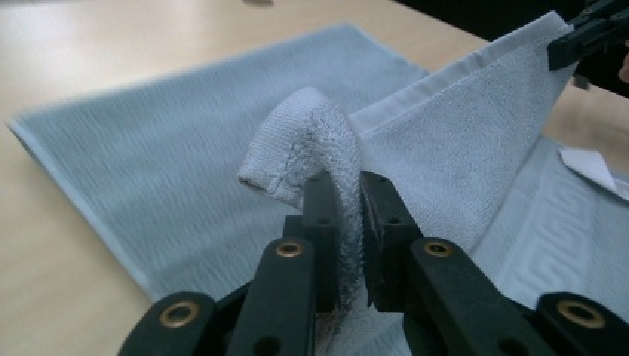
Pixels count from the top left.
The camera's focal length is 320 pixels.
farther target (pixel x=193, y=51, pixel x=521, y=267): pixel x=193, y=51
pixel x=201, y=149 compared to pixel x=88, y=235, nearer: pixel x=88, y=235
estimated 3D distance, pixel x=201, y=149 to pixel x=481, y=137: 19.9 centimeters
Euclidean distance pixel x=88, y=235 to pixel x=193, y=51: 23.3 centimeters
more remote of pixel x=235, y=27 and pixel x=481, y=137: pixel x=235, y=27
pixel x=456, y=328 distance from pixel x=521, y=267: 20.8 centimeters
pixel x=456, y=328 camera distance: 5.0 centimeters
